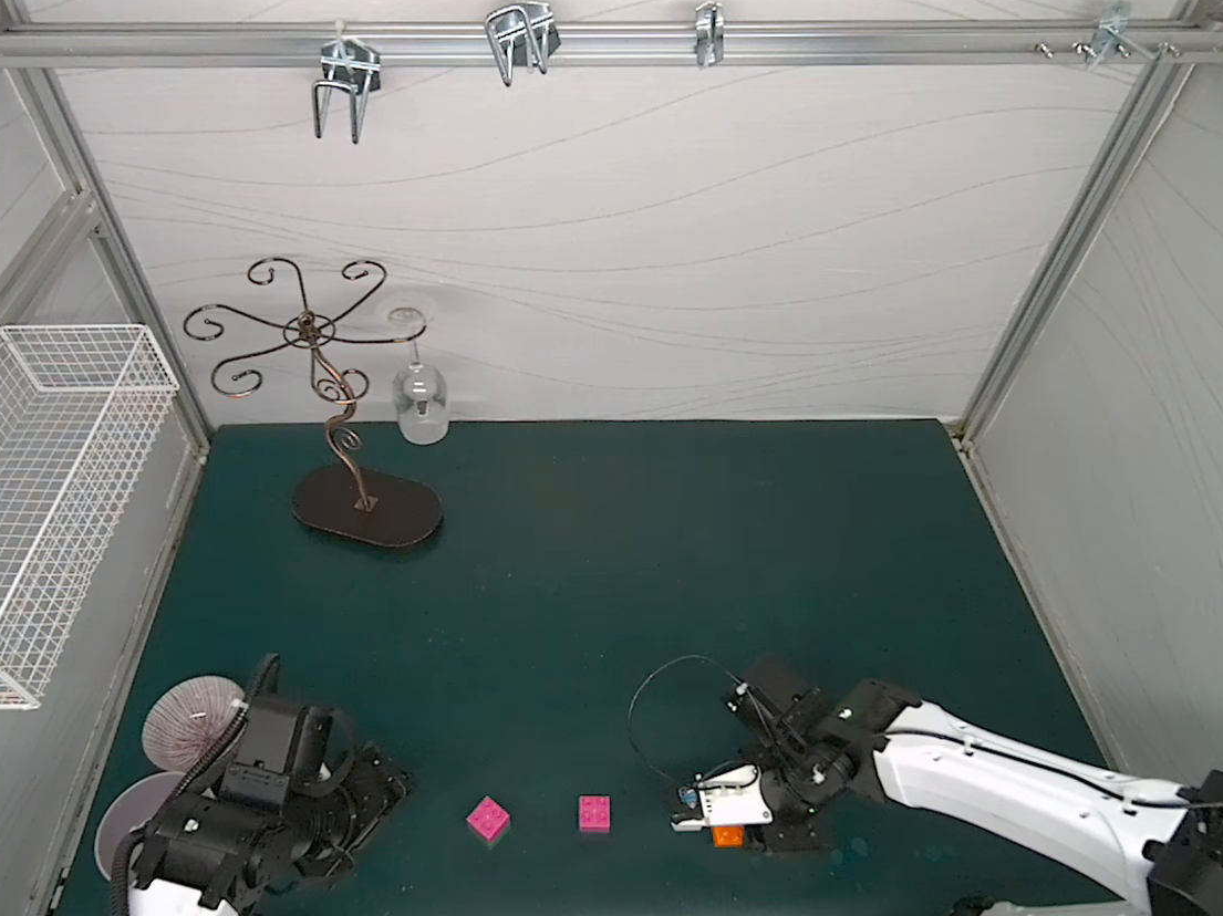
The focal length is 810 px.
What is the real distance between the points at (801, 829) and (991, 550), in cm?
57.3
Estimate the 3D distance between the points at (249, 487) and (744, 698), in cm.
77.8
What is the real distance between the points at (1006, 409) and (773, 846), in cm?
81.1
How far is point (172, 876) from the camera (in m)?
0.52
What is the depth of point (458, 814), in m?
0.83
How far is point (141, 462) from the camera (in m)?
0.76
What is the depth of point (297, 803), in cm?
63.0
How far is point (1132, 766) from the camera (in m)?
0.95
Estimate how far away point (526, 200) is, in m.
0.97
